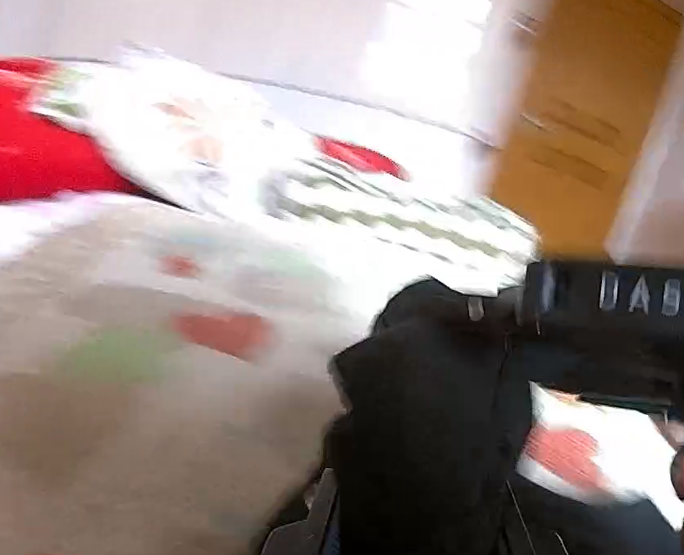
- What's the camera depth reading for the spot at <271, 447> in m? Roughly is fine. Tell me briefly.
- The spot at <271, 447> sits 0.3 m from the camera.
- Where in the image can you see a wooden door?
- <591, 102>
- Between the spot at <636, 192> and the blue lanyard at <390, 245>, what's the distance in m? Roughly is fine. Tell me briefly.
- This image doesn't seem to have a blue lanyard in it.
